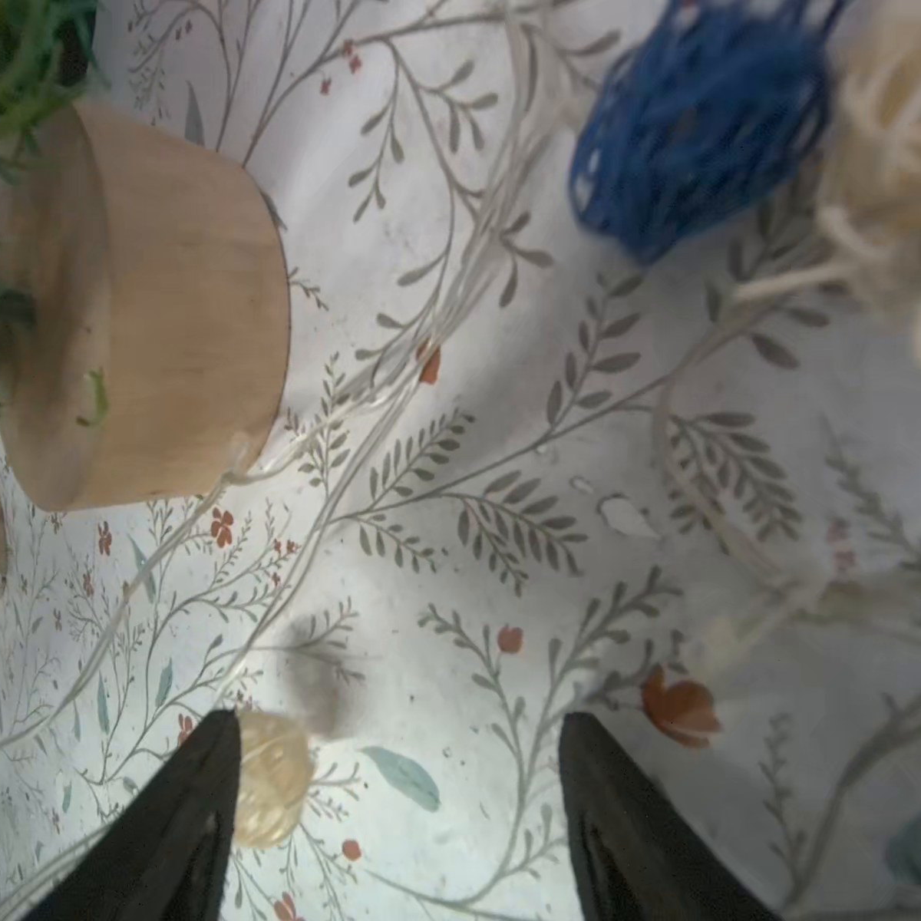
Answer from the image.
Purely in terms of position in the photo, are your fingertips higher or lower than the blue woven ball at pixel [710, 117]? The fingertips are lower in the photo.
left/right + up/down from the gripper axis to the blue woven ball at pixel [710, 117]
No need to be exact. Shift 4 centimetres right and 9 centimetres up.
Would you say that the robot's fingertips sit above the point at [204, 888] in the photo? Yes.
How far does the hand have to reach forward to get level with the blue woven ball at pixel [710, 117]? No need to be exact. Something like 2 centimetres.
